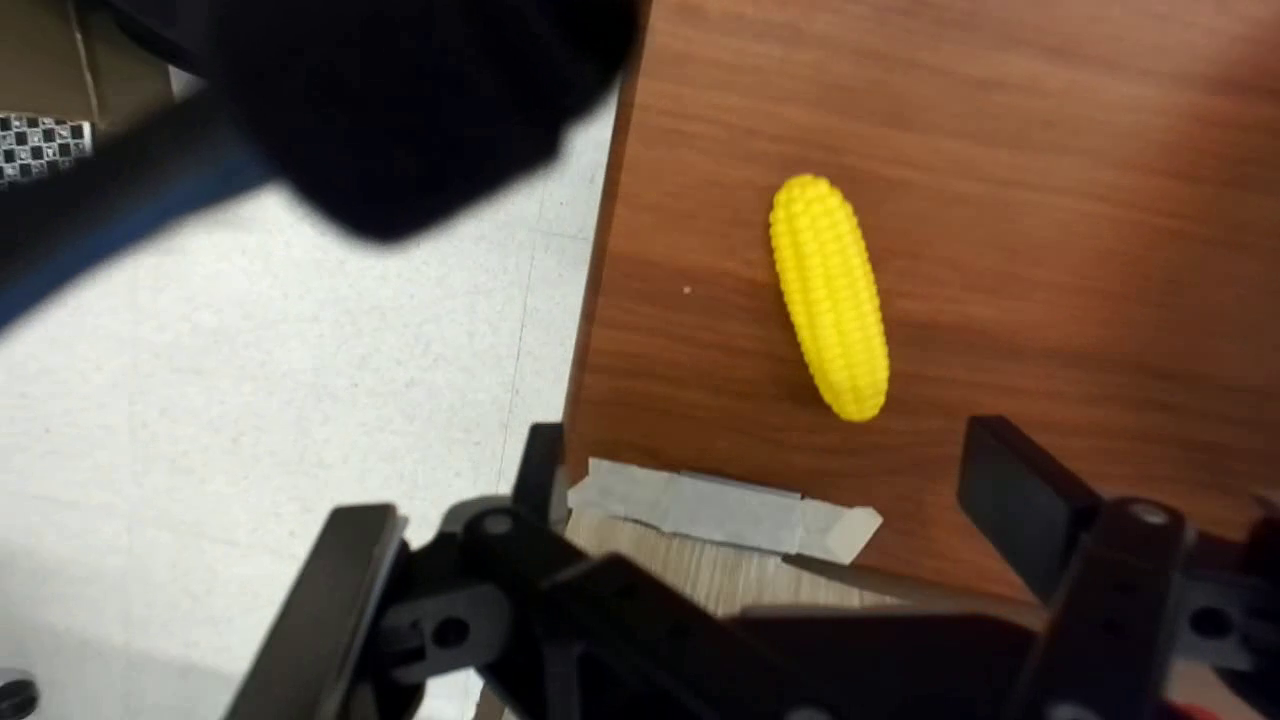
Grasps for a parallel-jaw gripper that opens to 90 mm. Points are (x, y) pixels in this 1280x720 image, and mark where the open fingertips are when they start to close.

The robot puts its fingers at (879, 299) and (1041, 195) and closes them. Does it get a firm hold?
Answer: No

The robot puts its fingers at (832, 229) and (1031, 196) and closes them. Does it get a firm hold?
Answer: No

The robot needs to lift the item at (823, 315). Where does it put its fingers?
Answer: [[758, 318], [900, 274]]

